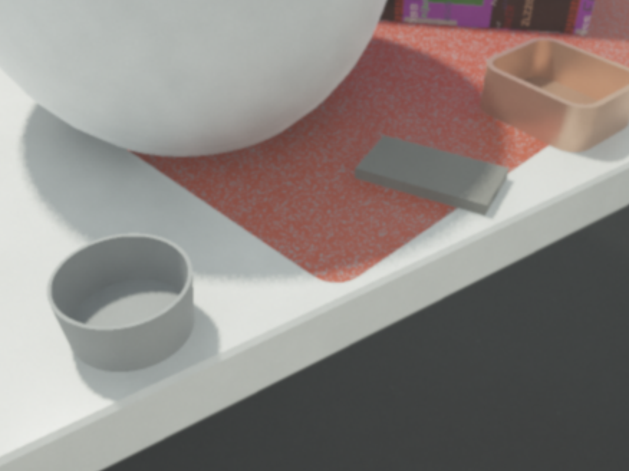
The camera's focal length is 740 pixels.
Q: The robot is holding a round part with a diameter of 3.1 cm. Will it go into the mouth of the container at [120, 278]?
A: yes
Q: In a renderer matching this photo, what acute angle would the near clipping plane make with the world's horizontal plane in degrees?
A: 51
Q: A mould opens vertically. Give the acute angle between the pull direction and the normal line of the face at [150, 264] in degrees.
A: 85
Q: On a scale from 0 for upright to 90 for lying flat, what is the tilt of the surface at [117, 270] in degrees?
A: 5
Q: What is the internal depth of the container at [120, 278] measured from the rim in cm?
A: 2.1
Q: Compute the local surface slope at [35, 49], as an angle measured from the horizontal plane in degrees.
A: 81
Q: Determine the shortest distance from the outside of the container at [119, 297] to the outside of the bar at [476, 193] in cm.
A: 10.4
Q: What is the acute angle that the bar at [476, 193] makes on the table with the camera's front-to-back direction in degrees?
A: 61
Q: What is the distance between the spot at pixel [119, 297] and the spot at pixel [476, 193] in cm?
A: 15.9
